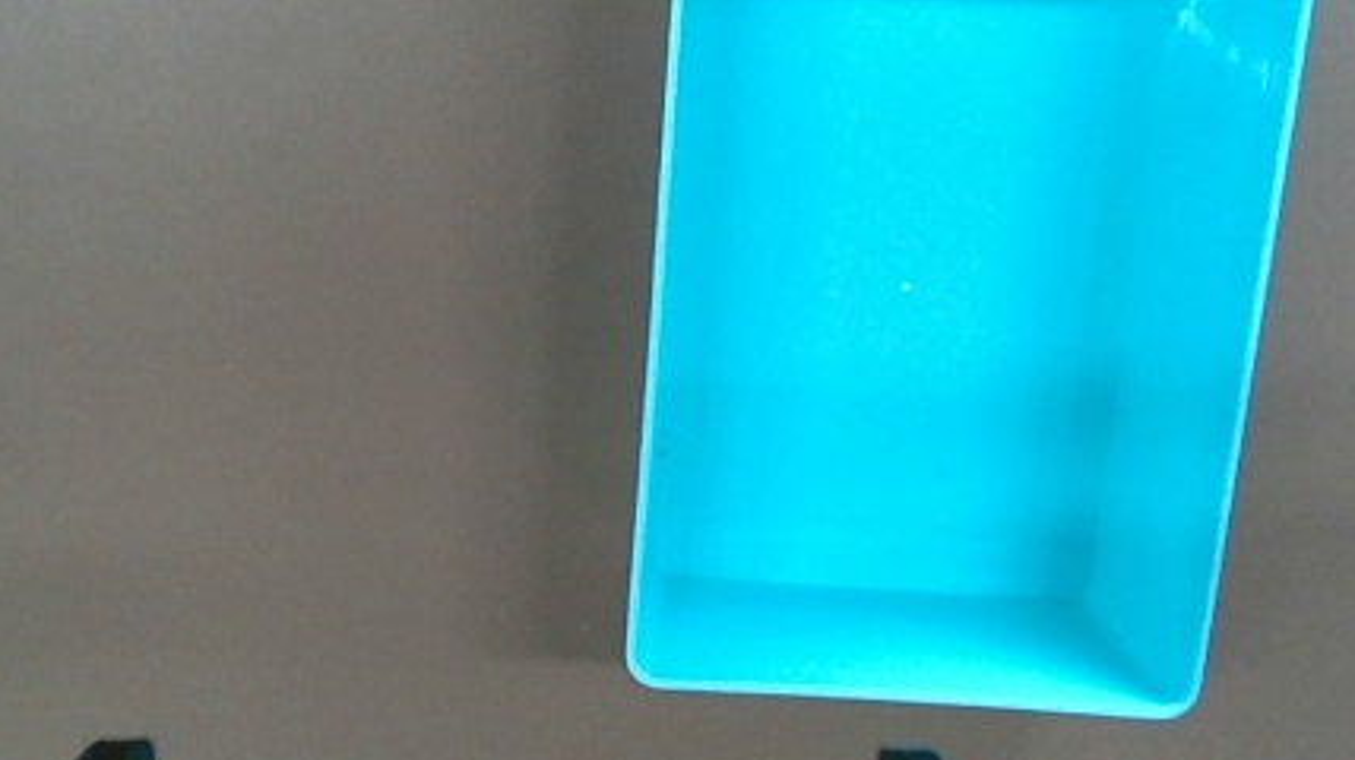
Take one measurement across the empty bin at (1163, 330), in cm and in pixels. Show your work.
Physical size ≈ 25.6 cm
Opposite edges: (654, 284), (1257, 328)
Size in the image = √((1257 - 654)² + (328 - 284)²) = 605 px
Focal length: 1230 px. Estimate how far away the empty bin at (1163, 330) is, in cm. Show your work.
Depth = focal length × physical size / size in the image = 1230 × 25.6 / 605 = 52.0 cm
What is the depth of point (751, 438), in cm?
59.5
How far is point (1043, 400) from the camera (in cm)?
58.7
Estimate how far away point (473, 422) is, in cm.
59.2
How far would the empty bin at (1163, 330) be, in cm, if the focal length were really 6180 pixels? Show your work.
Depth = focal length × physical size / size in the image = 6180 × 25.6 / 605 = 261.5 cm
